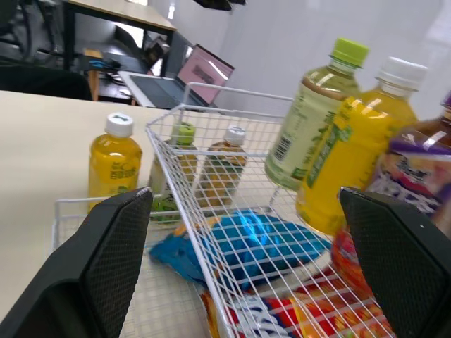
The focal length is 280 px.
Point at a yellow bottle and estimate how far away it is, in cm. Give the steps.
Location: (367, 120)
Edges: (303, 218), (414, 63)
Size in the image = sqrt((414 - 303)**2 + (218 - 63)**2) = 191 px
Real size ~ 14.7 cm
Depth = focal length * real size / size in the image = 280 * 14.7 / 191 = 21.5 cm
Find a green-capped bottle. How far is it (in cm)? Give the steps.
Location: (325, 87)
Edges: (271, 179), (357, 44)
Size in the image = sqrt((357 - 271)**2 + (179 - 44)**2) = 160 px
Real size ~ 14.9 cm
Depth = focal length * real size / size in the image = 280 * 14.9 / 160 = 26.1 cm
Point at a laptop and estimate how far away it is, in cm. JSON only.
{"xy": [149, 88], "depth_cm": 114.3}
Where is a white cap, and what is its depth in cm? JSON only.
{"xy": [120, 123], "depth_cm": 30.2}
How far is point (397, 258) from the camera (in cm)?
7.1
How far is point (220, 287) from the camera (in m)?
0.142
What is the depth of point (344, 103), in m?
0.214
